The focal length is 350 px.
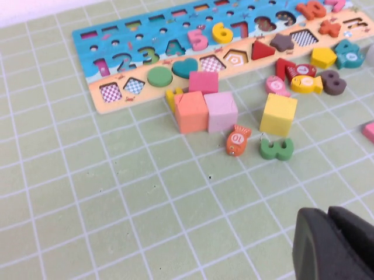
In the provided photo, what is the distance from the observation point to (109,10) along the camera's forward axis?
591 mm

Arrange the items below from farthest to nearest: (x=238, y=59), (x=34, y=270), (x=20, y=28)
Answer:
1. (x=20, y=28)
2. (x=238, y=59)
3. (x=34, y=270)

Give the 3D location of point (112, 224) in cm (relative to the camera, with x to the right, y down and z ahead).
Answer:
(-8.0, 8.6, 37.6)

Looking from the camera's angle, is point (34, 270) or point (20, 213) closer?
point (34, 270)

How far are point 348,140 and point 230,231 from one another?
0.632 feet

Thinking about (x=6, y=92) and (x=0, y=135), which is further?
(x=6, y=92)

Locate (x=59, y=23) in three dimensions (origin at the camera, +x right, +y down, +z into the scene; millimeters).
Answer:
(-205, -192, 572)

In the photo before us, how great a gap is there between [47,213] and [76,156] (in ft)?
0.246

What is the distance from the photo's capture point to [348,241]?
0.309 ft

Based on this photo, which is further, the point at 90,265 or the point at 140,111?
the point at 140,111

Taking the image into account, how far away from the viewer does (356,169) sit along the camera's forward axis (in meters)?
0.414

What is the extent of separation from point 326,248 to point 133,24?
537 mm

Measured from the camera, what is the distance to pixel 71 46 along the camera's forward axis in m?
0.539

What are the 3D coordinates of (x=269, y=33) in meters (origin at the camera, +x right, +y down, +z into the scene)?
(0.125, -0.168, 0.547)

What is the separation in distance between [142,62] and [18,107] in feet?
0.580

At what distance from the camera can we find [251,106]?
1.537 ft

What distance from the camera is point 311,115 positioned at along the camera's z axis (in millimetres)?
460

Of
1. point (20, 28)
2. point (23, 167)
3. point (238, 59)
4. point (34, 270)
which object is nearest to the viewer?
point (34, 270)

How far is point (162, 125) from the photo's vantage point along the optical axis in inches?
17.73

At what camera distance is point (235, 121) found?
43.4 centimetres

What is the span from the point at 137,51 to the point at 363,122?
323 mm

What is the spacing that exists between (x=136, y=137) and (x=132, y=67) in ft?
0.407

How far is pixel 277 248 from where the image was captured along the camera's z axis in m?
0.361
